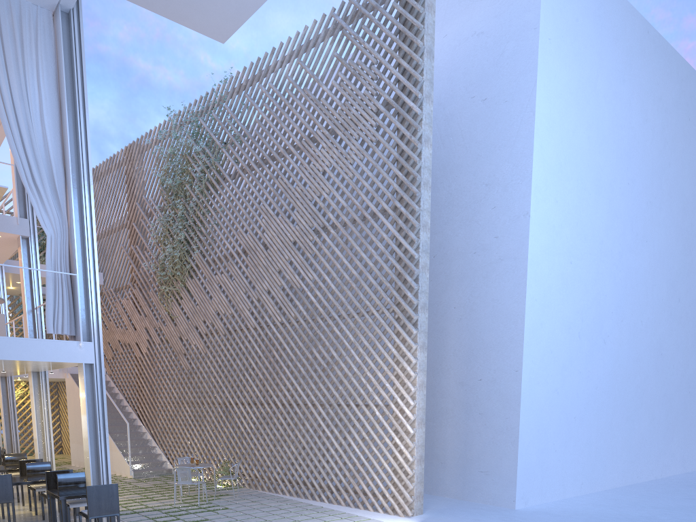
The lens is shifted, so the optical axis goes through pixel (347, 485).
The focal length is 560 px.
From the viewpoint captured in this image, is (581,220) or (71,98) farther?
(581,220)

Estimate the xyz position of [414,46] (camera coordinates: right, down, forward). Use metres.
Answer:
(0.49, -3.26, 4.14)

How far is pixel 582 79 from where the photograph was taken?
4.86 metres

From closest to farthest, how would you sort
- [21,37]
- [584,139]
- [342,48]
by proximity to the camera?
[21,37]
[342,48]
[584,139]

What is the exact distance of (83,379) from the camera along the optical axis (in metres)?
4.39

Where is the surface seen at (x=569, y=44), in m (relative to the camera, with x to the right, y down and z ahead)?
(1.85, -3.69, 4.67)

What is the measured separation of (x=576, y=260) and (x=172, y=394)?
4.75 metres

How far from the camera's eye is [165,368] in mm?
6985

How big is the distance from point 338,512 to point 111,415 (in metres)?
4.24

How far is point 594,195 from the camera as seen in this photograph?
205 inches

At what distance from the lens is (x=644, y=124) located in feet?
18.6

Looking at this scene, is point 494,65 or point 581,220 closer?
point 494,65

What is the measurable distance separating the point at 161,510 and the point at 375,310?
2.48 metres

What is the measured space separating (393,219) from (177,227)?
128 inches

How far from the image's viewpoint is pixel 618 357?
19.3 ft

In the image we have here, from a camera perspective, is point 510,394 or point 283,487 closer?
point 510,394

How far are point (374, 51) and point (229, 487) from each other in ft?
13.4

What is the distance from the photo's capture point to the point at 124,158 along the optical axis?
730 centimetres

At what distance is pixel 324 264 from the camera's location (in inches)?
194

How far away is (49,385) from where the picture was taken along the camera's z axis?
943cm

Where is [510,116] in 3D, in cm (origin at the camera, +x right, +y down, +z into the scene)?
(135, -307, 465)

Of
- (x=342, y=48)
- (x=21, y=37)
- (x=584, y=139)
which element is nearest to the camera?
(x=21, y=37)

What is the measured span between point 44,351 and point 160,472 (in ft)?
9.57
